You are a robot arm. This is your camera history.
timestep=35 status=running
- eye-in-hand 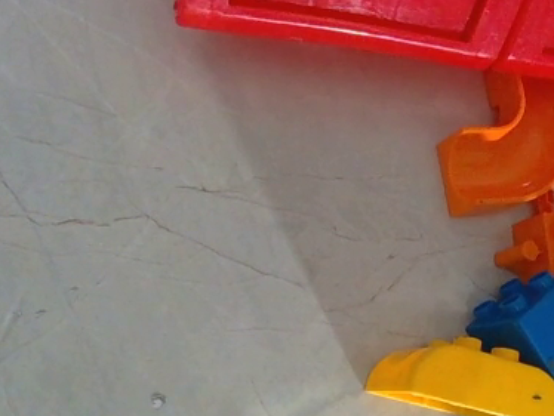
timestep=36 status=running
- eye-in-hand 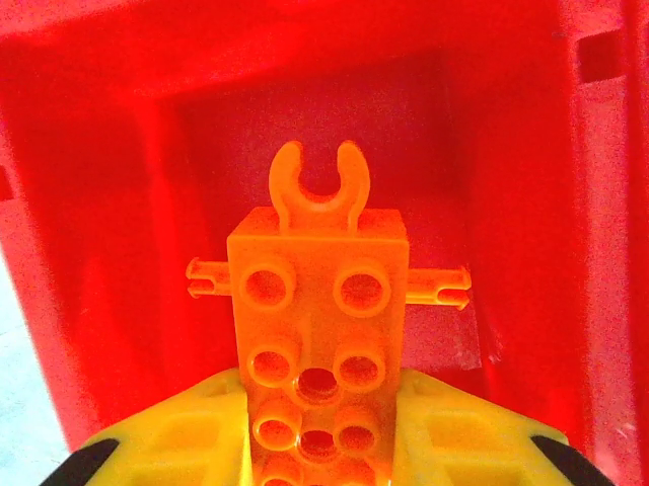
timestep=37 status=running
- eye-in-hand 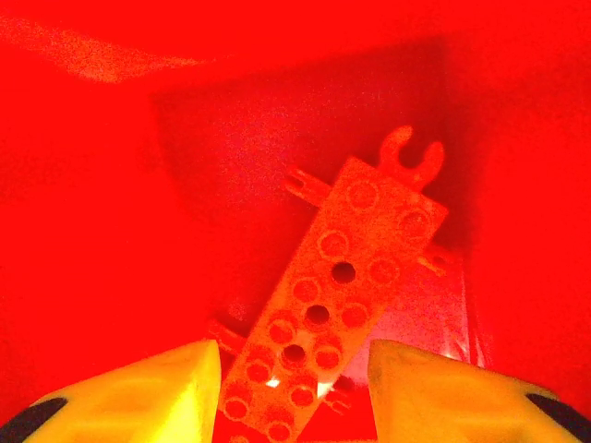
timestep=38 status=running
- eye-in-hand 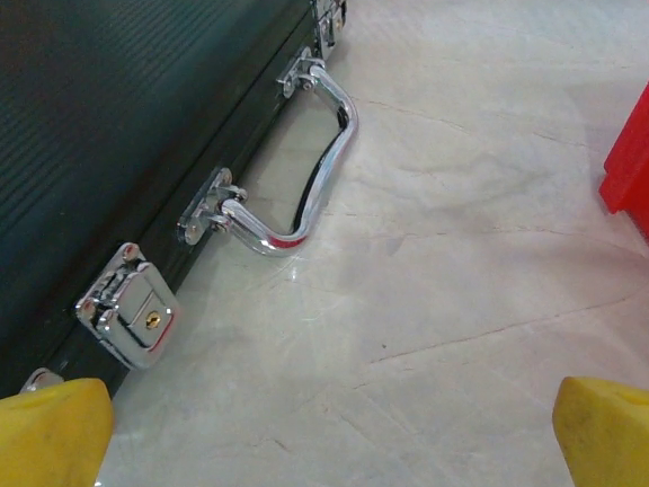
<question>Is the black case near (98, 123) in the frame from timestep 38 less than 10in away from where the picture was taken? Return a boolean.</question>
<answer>true</answer>
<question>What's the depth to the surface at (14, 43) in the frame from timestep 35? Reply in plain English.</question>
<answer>Measured from the camera, the surface at (14, 43) in the frame from timestep 35 is 7.9in away.</answer>
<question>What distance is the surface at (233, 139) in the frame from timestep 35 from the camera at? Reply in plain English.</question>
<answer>From the lens, the surface at (233, 139) in the frame from timestep 35 is about 8.4in away.</answer>
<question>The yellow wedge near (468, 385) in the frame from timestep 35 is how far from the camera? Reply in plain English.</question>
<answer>From the lens, the yellow wedge near (468, 385) in the frame from timestep 35 is about 7.1in away.</answer>
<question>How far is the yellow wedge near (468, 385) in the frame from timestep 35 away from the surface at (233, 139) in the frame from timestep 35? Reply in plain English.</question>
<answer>Measured in 3D, the distance from the yellow wedge near (468, 385) in the frame from timestep 35 to the surface at (233, 139) in the frame from timestep 35 is 4.6in.</answer>
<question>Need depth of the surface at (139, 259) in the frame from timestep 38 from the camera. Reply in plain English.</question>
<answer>Along the camera's viewing axis, the surface at (139, 259) in the frame from timestep 38 is 5.3in out.</answer>
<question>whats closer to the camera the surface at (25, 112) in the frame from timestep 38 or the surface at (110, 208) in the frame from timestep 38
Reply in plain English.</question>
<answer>Looking at the surface at (25, 112) in the frame from timestep 38 and the surface at (110, 208) in the frame from timestep 38, the camera sits closer to the surface at (110, 208) in the frame from timestep 38.</answer>
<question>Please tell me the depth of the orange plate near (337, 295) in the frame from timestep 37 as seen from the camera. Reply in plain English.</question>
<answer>The camera depth at the orange plate near (337, 295) in the frame from timestep 37 is 4.3in.</answer>
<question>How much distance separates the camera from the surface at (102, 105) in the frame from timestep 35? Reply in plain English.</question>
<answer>The surface at (102, 105) in the frame from timestep 35 has a depth from the camera of 8.0in.</answer>
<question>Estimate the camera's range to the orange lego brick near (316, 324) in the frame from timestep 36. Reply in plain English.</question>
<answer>The camera sees the orange lego brick near (316, 324) in the frame from timestep 36 at a depth of 2.9in.</answer>
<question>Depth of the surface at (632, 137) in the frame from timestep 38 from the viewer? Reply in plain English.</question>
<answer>Relative to the camera, the surface at (632, 137) in the frame from timestep 38 sits at a depth of 6.6in.</answer>
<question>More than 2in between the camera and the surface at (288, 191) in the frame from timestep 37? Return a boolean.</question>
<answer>true</answer>
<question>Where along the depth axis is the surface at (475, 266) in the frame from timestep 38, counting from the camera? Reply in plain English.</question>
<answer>Along the camera's viewing axis, the surface at (475, 266) in the frame from timestep 38 is 6.9in out.</answer>
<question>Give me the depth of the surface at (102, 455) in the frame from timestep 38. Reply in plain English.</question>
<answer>Looking through the camera, the surface at (102, 455) in the frame from timestep 38 is about 3.6in away.</answer>
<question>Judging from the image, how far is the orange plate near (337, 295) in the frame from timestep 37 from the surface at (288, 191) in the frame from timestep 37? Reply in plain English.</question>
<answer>The 3D distance between the orange plate near (337, 295) in the frame from timestep 37 and the surface at (288, 191) in the frame from timestep 37 comes to 1.4in.</answer>
